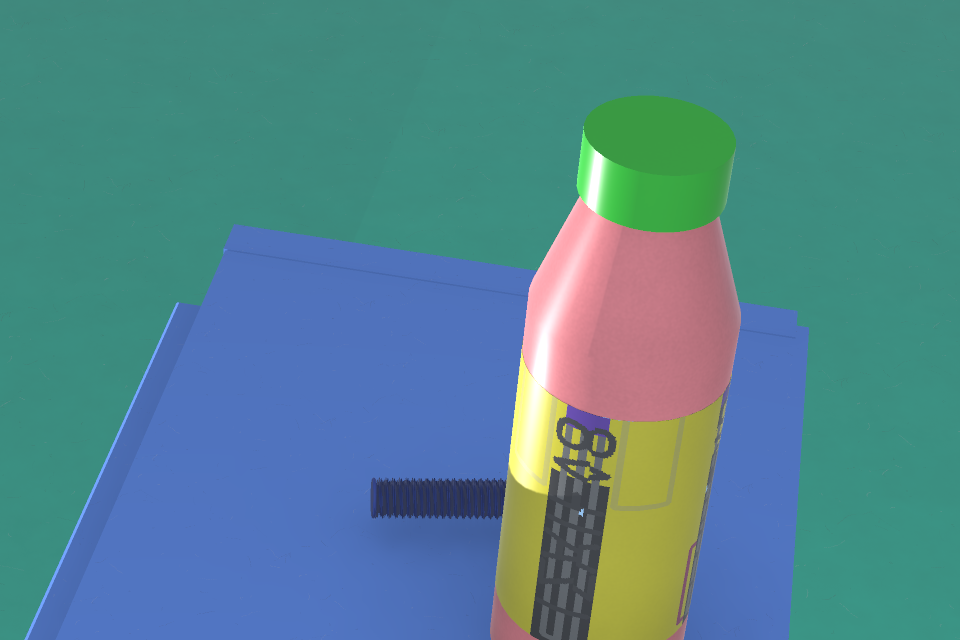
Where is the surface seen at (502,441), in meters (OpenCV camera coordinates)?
(0.006, 0.031, 0.598)

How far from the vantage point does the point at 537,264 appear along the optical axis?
9.782 ft

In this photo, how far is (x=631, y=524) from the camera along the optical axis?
494 millimetres

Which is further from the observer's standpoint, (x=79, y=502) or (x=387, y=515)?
(x=79, y=502)

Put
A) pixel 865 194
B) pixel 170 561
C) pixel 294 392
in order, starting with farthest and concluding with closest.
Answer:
pixel 865 194, pixel 294 392, pixel 170 561

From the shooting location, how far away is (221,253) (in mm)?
2944

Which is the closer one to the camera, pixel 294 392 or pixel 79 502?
pixel 294 392

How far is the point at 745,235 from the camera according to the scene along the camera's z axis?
3.075 metres

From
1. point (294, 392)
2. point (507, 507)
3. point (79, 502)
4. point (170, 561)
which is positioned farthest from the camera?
point (79, 502)

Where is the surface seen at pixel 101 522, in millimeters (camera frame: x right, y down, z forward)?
(-93, 50, 583)

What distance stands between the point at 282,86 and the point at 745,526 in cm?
275.3

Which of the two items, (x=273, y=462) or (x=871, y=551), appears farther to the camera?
(x=871, y=551)

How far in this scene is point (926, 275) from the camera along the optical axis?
3.034m

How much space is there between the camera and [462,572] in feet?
1.827

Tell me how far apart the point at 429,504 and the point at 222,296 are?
4.32 inches

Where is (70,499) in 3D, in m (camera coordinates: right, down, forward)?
(-0.438, 0.192, 2.545)

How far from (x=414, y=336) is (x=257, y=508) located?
8.2 cm

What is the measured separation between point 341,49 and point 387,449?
9.276ft

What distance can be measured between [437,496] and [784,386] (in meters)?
0.115

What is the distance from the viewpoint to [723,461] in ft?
1.965

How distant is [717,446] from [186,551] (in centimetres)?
13.3

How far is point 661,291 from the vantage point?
0.466m

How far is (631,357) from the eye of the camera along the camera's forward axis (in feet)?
1.542
